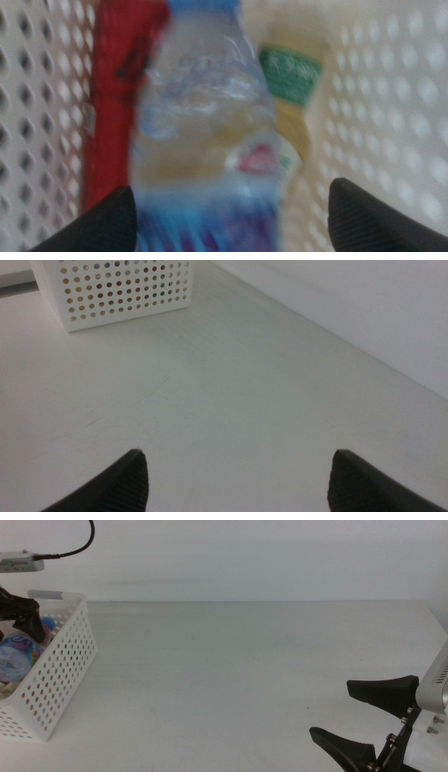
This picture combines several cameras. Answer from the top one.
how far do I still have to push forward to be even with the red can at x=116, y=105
107mm

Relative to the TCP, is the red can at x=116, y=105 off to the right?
no

